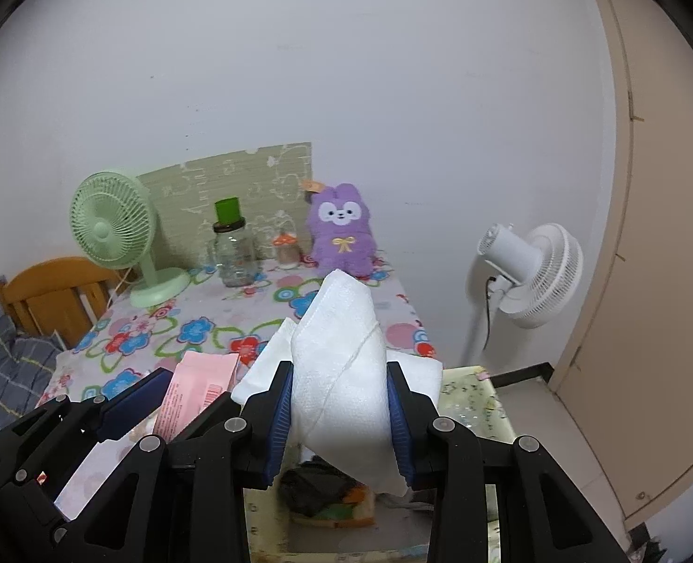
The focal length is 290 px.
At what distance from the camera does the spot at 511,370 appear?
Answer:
~109.0 cm
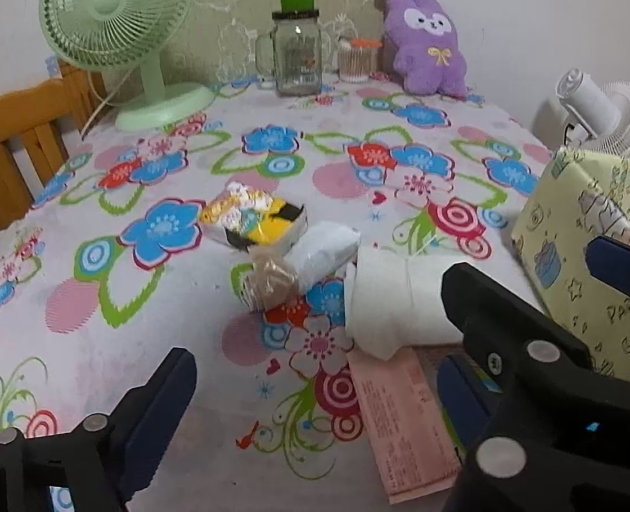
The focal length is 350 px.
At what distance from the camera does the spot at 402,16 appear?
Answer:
~48.3 cm
